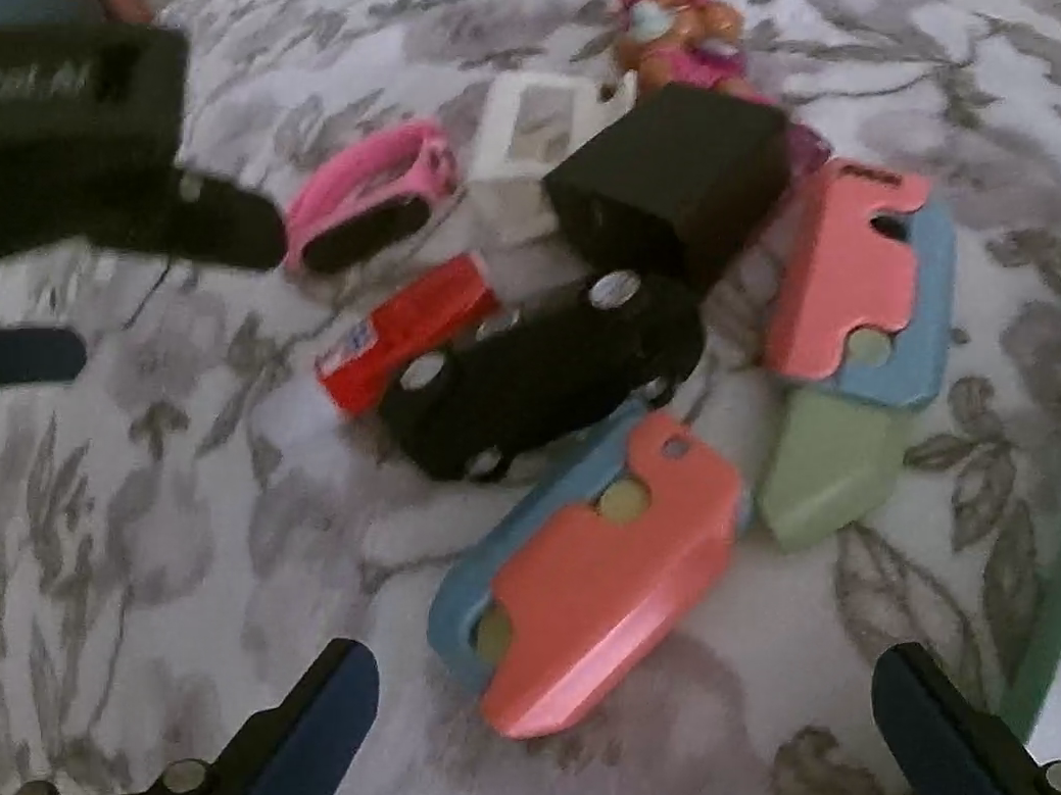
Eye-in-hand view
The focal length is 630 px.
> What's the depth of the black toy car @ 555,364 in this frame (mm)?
131 mm
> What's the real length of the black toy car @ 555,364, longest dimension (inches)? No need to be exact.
3 in
